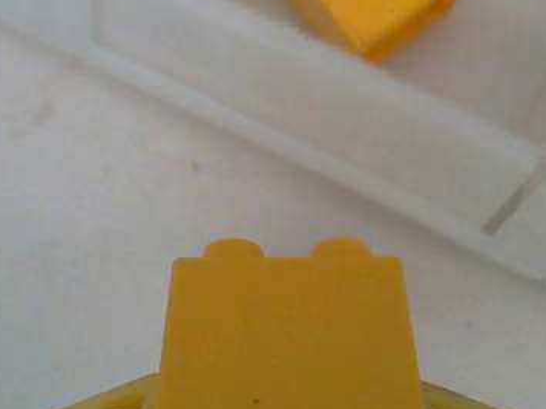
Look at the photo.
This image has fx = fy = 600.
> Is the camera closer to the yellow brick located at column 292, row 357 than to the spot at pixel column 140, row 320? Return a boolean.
True
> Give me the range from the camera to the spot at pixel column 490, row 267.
Around 152 millimetres.
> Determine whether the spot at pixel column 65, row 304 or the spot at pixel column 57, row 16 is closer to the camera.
The spot at pixel column 57, row 16.
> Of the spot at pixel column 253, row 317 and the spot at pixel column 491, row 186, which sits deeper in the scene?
The spot at pixel column 491, row 186.
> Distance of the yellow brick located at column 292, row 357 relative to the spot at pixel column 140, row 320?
Around 93 millimetres.
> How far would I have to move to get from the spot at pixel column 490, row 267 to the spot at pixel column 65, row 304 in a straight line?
Around 110 millimetres.
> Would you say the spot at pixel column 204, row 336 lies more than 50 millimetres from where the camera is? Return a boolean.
True
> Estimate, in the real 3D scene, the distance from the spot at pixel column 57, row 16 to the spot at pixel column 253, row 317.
Around 81 millimetres.
